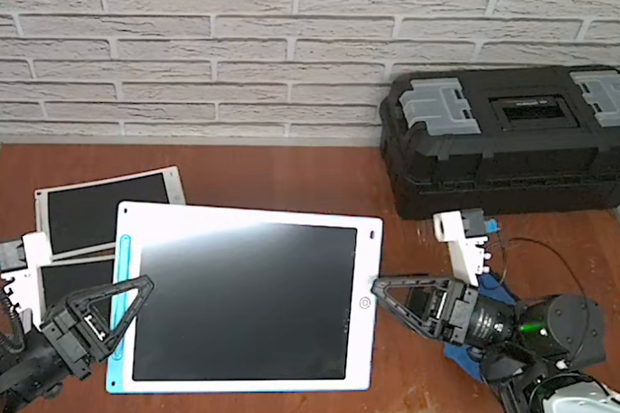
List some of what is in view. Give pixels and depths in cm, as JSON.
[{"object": "black plastic toolbox", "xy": [538, 140], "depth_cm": 103.0}]
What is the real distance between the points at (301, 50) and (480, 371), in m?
0.590
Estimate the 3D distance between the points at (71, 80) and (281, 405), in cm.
67.6
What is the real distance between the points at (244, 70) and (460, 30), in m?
0.370
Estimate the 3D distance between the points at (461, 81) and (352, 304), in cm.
53.4
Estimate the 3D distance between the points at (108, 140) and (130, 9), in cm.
28.6
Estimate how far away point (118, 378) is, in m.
0.645
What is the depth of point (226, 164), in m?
1.200
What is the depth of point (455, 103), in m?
1.052
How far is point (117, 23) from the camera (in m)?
1.085
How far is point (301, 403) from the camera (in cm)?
91.6
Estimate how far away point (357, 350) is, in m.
0.712
